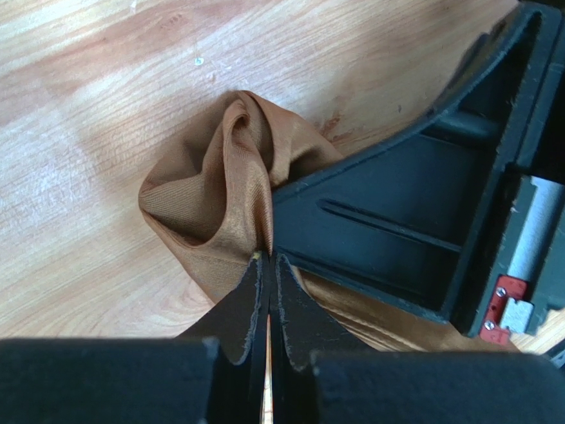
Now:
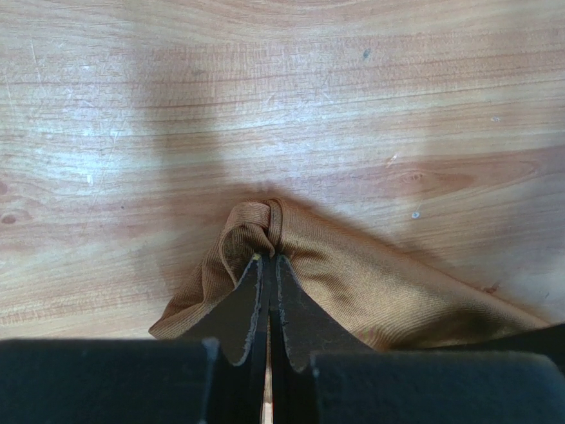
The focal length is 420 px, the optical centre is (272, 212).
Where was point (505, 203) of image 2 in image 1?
[292, 19]
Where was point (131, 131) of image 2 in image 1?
out of view
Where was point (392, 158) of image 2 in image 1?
[132, 7]
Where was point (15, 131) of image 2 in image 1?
out of view
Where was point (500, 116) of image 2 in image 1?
out of view
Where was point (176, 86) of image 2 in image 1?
out of view
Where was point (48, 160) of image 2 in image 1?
out of view
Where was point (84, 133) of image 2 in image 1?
out of view
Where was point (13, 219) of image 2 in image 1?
out of view
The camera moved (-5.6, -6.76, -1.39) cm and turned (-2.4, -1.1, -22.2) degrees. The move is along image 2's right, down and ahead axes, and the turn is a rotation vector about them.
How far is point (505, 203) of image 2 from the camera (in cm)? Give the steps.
Match in image 1: (292, 19)
Lens distortion: small
Without the rotation = (292, 19) rotated by (2.4, 1.1, 22.2) degrees = (377, 21)
Parallax in y = 21 - 203 = -182 px
Pixels from centre = 21 - 212 = -191 px
Depth = (focal length × move down - pixels from centre × move ahead) / parallax = (420 × (-6.76) - (-191) × (-1.39)) / (-182) = (-2839.2 - 265.49) / (-182) = -3104.69 / (-182) = 17.1 cm
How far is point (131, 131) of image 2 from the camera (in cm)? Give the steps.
Match in image 1: out of view, so can't triangulate
Depth ≈ 13.0 cm
